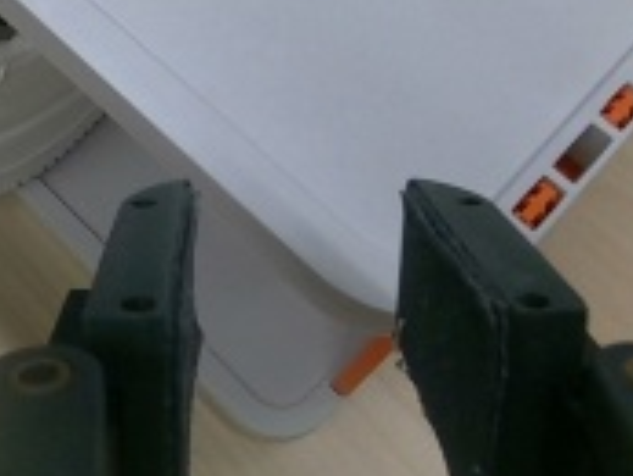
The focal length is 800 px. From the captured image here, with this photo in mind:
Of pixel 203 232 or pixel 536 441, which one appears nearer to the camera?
pixel 536 441

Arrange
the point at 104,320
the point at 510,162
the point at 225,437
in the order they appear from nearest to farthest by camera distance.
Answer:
the point at 104,320
the point at 510,162
the point at 225,437

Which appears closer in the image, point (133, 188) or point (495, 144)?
point (495, 144)

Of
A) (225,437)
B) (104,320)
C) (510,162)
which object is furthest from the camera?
(225,437)

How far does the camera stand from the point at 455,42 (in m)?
0.146

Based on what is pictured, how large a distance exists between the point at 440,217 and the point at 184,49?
0.219 ft

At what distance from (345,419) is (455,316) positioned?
0.700 feet

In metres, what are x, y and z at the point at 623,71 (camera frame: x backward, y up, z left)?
(-0.148, 0.030, -0.055)

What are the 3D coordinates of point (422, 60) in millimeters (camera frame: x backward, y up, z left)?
(-143, 32, -19)

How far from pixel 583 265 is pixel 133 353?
0.926 ft

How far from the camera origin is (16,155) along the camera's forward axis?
26.8cm

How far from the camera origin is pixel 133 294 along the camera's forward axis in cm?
7.5

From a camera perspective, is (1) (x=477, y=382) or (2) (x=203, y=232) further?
(2) (x=203, y=232)

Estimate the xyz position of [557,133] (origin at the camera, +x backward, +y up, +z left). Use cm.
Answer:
(-14.1, 1.8, -4.1)

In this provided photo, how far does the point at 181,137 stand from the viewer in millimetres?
131

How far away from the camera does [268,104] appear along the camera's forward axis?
136 millimetres

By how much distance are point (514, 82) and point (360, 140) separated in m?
0.031

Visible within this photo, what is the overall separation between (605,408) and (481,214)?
0.028 meters

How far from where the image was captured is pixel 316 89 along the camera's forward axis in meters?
0.138

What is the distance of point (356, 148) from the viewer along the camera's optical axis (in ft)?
0.444

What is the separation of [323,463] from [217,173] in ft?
0.586

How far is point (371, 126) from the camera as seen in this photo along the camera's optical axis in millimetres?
137

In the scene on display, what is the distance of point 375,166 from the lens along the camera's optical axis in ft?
0.442
